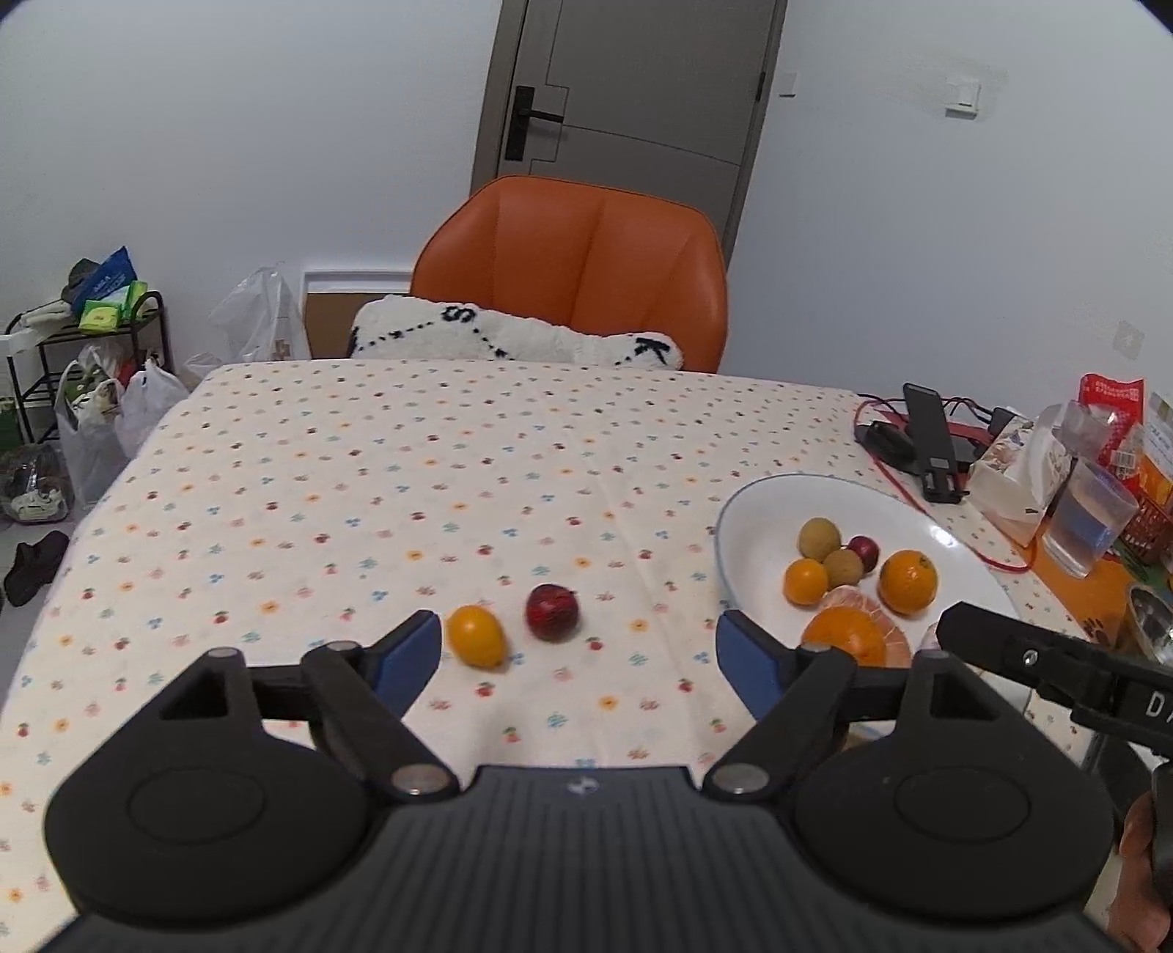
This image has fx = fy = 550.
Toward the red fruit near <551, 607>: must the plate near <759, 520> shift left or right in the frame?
Left
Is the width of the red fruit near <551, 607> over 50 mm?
No
